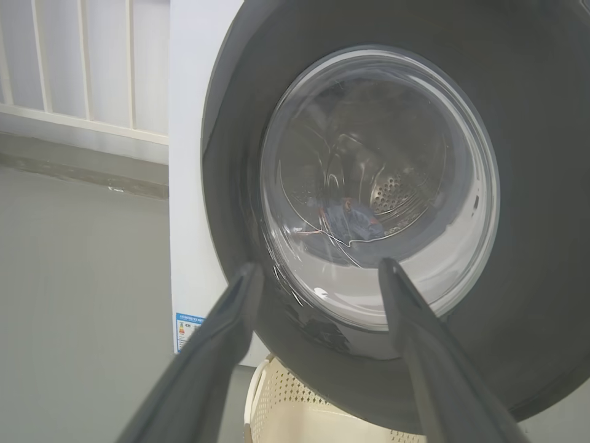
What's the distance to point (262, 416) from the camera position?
50.4 cm
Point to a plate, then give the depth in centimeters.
I can't spot any plate.
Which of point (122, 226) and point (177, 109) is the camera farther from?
point (122, 226)
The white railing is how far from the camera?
137.0 cm
